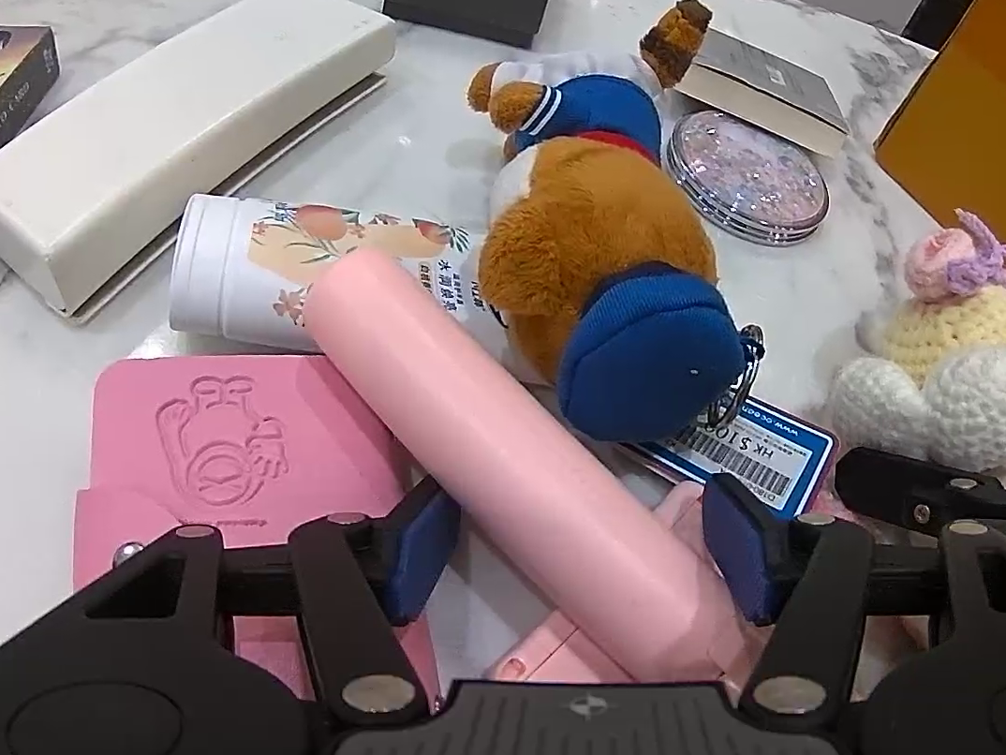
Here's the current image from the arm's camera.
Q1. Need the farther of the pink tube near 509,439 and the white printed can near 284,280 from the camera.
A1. white printed can

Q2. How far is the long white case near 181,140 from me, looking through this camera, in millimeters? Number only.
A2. 171

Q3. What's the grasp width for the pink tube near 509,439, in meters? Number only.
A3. 0.025

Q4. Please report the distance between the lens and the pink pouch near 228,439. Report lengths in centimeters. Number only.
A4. 13.7

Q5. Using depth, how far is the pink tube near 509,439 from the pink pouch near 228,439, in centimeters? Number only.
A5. 6.4

